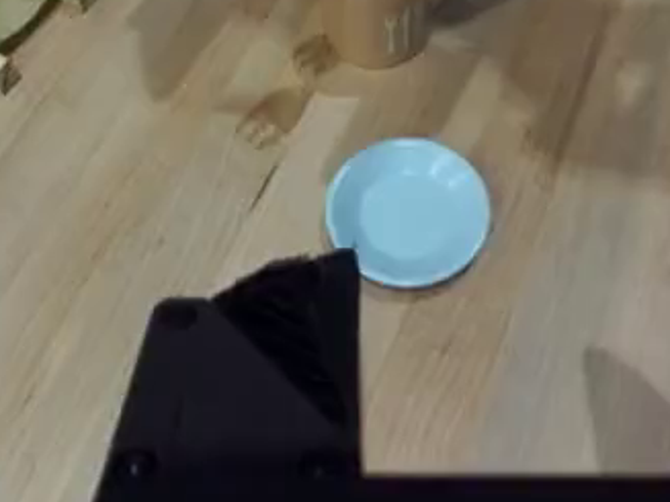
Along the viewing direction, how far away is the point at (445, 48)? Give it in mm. 406 mm
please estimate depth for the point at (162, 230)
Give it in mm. 371 mm
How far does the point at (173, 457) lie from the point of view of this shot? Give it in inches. 4.4 in
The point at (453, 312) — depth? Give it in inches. 13.6 in
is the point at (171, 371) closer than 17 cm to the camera yes
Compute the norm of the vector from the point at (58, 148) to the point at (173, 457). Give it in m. 0.319 m
